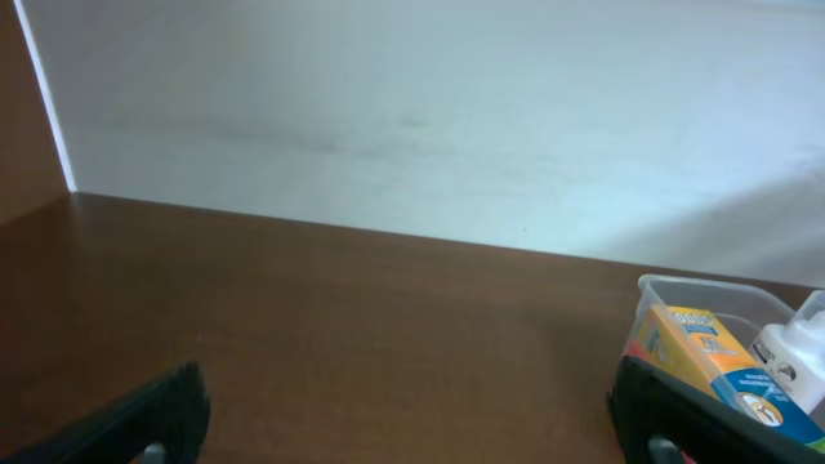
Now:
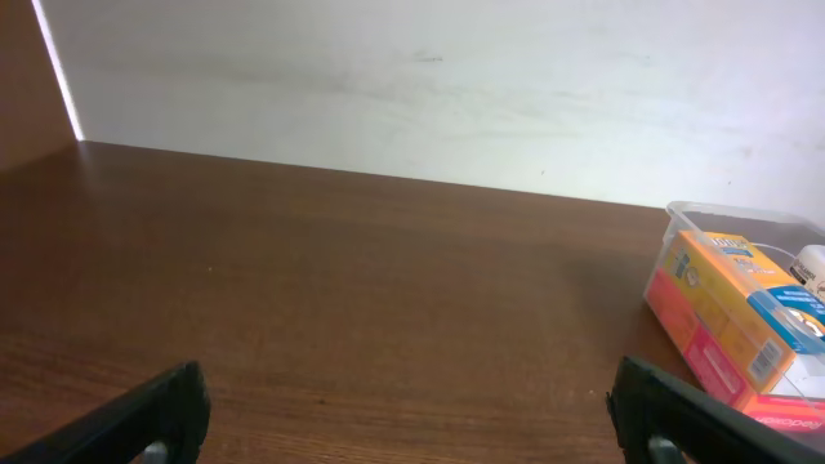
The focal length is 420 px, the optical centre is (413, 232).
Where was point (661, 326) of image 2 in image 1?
hidden
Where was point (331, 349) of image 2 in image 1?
[316, 427]
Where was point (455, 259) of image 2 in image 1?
[439, 324]
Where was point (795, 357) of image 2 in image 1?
hidden
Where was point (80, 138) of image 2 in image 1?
[73, 189]
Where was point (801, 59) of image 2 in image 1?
[761, 133]
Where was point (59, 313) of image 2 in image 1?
[46, 389]
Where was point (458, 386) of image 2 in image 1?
out of view
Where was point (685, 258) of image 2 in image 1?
[655, 334]
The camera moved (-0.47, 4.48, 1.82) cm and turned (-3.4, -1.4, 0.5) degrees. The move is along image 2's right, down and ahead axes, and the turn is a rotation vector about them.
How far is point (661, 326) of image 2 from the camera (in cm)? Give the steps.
Same point in image 1: hidden, so can't triangulate
Depth ≈ 38.5 cm
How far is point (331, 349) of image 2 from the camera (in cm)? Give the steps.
Same point in image 1: (316, 427)
Lens distortion: small
With the camera's turn undone = (316, 427) rotated by (3.4, 1.4, -0.5) degrees = (331, 397)
Parallax in y = 397 - 349 = 48 px
Pixels from centre = 397 - 232 = 165 px
Depth = (focal length · move down - pixels from centre · move ahead) / parallax = (420 · 4.48 - 165 · 1.82) / 48 = (1881.6 - 300.3) / 48 = 1581.3 / 48 = 32.9 cm
